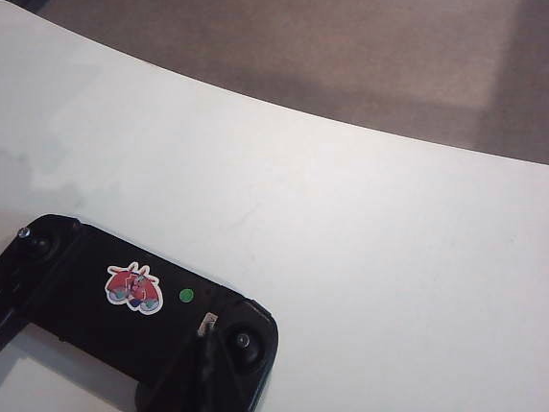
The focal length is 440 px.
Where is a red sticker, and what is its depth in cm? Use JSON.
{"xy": [133, 288], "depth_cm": 30.7}
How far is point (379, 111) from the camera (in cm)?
111.0
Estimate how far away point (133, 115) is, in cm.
40.6
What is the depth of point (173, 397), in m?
0.079
